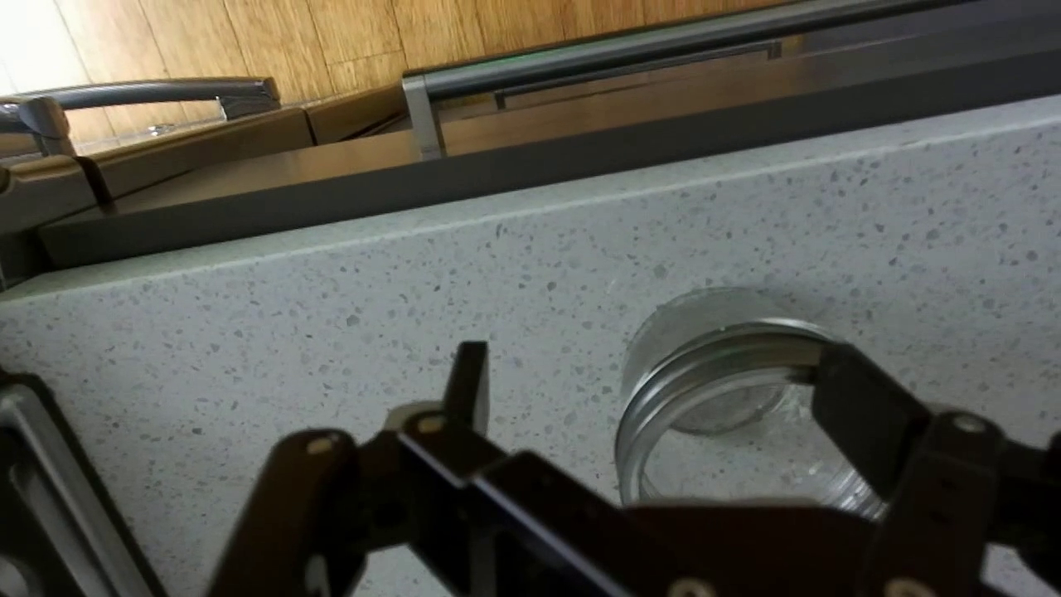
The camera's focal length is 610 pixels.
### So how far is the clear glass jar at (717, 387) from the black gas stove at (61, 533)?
27.1 centimetres

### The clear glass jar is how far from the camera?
17.4 centimetres

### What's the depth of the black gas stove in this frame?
25.3 centimetres

